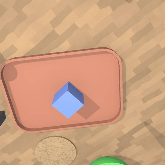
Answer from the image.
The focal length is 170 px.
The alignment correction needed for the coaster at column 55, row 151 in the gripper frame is 6.6 cm left and 22.0 cm down.
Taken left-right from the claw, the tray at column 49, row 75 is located 6.3 cm left.
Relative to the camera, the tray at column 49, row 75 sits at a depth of 29.7 cm.
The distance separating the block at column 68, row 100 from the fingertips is 17.5 cm.
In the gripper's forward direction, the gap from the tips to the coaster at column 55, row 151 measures 19.5 cm.
